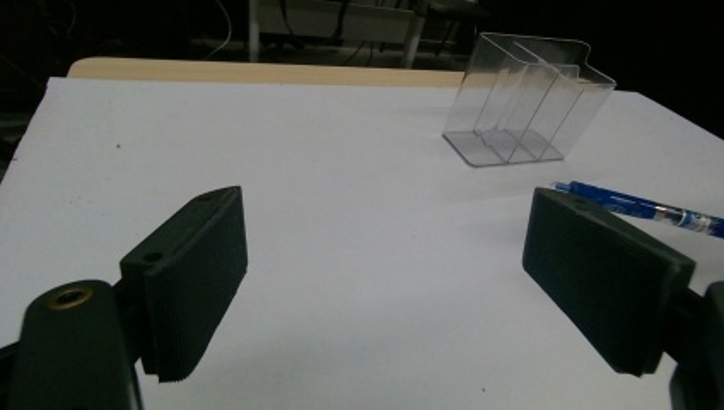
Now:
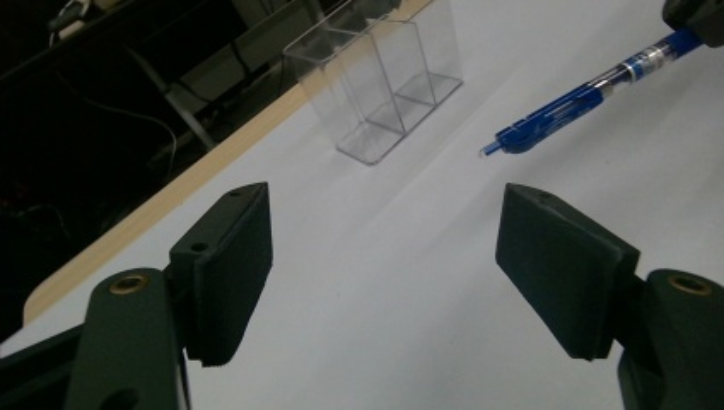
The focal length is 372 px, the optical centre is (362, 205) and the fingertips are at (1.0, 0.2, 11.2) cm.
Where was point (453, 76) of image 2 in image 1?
[559, 150]
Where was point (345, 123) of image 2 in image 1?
[464, 123]
